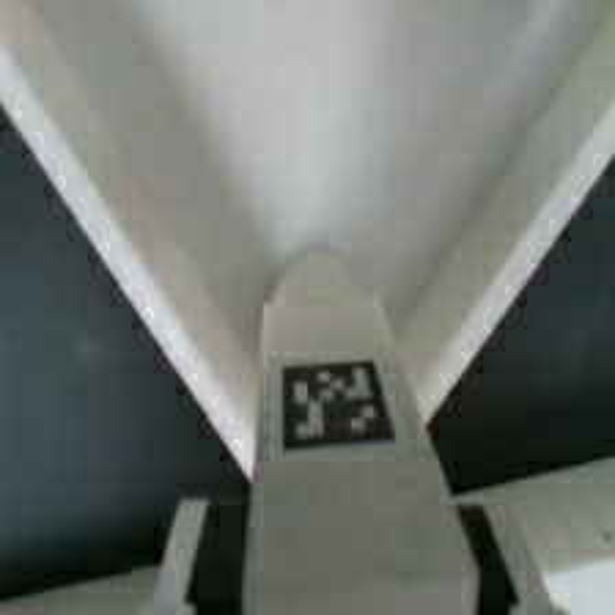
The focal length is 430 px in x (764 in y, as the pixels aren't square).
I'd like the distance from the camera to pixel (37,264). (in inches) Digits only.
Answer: 5.6
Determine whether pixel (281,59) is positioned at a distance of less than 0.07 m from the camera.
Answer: No
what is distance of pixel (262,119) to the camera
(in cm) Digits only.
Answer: 13.5
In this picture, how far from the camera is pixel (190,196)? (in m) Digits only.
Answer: 0.138
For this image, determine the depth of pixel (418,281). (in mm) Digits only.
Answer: 147
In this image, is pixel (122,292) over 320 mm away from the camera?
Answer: No
